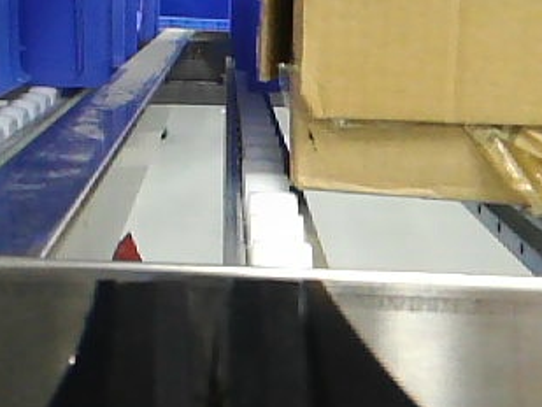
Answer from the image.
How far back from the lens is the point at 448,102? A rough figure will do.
around 15 inches

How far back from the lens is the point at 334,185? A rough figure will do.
around 16 inches

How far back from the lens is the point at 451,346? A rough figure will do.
around 9 inches

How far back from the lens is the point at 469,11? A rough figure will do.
around 14 inches

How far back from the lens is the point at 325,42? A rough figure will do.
around 15 inches

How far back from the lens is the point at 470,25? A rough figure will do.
around 15 inches

